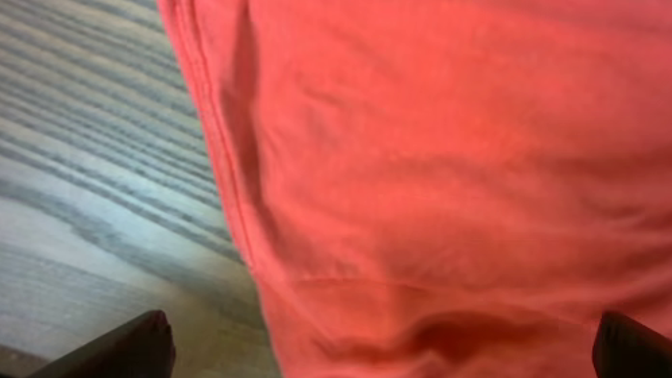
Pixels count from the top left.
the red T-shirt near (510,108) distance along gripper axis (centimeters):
11.3
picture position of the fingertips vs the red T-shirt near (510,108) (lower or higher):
lower
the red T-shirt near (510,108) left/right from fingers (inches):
right by 2.1
